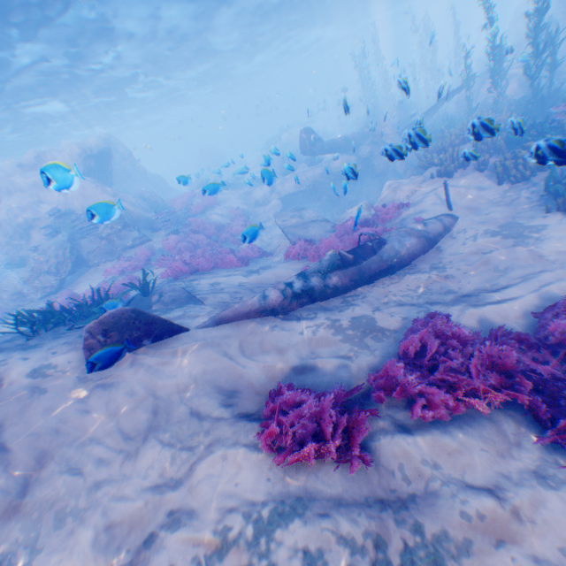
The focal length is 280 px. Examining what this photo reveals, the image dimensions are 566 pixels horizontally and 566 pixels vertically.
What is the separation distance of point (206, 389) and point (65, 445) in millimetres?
2200

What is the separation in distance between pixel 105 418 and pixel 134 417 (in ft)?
1.64

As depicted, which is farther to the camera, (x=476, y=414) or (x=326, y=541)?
(x=476, y=414)

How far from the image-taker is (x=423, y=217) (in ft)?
32.1

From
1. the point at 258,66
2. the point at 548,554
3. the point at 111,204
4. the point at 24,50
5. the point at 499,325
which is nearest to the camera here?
the point at 548,554

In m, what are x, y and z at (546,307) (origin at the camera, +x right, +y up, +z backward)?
(4.83, -0.45, -5.20)

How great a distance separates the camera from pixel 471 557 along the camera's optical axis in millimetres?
2818

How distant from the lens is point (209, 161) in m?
41.6

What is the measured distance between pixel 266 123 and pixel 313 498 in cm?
6402

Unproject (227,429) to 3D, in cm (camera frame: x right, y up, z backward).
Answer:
(-81, -214, -414)

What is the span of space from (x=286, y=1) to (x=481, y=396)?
3284 cm

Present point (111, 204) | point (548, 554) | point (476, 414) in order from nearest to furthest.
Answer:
point (548, 554) → point (476, 414) → point (111, 204)

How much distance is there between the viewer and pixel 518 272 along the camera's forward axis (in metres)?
6.23

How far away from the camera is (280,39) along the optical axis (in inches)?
1363

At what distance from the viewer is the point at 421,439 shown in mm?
3762

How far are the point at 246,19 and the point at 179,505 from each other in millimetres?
32660

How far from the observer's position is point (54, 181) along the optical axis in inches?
152

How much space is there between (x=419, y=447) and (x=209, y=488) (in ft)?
9.04

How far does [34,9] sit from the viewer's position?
12727 millimetres

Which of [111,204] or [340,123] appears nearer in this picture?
[111,204]

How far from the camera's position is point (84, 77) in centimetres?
2127

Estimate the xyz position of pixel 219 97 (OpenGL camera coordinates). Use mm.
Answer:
(-12177, 35680, -54500)
